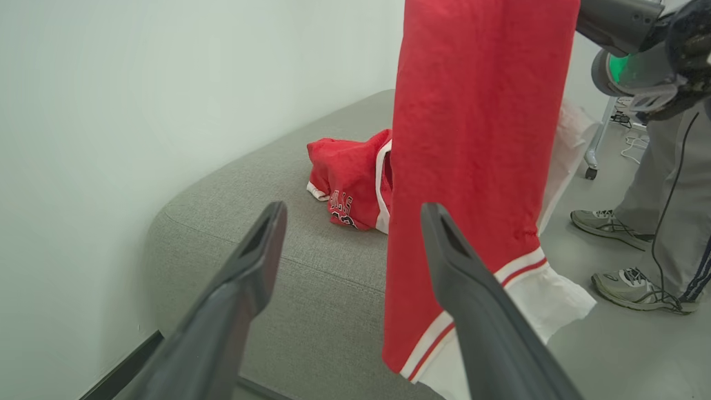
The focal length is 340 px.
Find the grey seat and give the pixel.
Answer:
(297, 248)

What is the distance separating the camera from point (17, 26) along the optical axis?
32.8 centimetres

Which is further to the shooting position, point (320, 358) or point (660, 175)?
point (660, 175)

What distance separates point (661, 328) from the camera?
79.8cm

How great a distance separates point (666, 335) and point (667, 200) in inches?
12.95

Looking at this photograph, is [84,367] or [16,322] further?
[84,367]

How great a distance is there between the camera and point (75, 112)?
40.5 centimetres

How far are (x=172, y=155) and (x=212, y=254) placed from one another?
23.0 centimetres

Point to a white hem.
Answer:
[559, 298]

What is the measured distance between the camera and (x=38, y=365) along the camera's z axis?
43.2 centimetres

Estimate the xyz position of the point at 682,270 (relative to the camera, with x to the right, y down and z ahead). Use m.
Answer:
(0.769, 0.167, 0.757)

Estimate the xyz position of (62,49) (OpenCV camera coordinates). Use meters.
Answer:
(-0.342, -0.176, 0.373)

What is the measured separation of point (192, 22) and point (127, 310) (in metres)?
0.492

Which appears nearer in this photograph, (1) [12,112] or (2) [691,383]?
(1) [12,112]

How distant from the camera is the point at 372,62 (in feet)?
4.415

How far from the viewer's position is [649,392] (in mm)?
644

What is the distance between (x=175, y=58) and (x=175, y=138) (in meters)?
0.128

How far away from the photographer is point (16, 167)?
36.1cm

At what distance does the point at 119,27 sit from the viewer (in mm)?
427
